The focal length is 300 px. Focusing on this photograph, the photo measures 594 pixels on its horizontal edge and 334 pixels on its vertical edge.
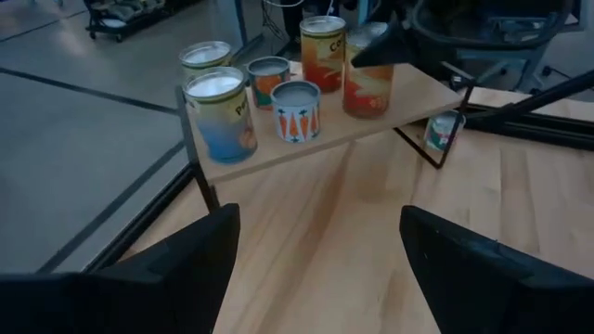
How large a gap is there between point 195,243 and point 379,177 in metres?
0.510

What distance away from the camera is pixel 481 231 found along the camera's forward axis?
459mm

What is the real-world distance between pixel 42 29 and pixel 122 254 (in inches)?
196.02

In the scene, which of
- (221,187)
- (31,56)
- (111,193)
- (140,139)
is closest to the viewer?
(221,187)

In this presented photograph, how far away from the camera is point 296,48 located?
9.564 ft

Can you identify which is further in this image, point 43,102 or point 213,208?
point 43,102

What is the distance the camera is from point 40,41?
3.569 metres

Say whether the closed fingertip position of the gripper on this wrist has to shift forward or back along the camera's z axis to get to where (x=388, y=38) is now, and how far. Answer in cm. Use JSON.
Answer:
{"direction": "forward", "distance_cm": 23.2}

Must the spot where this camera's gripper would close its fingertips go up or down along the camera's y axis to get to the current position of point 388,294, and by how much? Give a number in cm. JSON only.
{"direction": "down", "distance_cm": 14.7}

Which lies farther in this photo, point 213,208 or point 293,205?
point 293,205

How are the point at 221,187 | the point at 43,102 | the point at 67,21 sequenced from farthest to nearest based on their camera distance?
the point at 67,21 > the point at 43,102 > the point at 221,187

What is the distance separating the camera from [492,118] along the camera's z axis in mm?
612

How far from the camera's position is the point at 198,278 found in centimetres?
7.1

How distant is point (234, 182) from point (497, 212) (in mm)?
452

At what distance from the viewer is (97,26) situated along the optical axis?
134.55 inches

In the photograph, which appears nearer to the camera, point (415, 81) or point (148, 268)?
point (148, 268)

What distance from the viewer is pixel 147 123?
2.237m

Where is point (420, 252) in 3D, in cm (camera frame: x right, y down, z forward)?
(3.8, 2.6, 9.3)

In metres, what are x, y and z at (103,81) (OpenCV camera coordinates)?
(-1.828, -0.830, 2.781)

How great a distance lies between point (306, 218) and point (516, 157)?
42.2 cm

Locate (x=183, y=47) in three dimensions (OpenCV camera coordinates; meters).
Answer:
(-1.258, -1.329, 3.246)

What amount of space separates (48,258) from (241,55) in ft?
7.320

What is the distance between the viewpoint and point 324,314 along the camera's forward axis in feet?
1.266

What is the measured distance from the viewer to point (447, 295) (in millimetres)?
80

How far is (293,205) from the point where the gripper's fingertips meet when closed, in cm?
41.1

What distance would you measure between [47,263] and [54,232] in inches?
7.87

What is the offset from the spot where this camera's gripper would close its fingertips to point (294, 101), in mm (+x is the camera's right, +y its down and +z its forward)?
(-16, -105, 270)
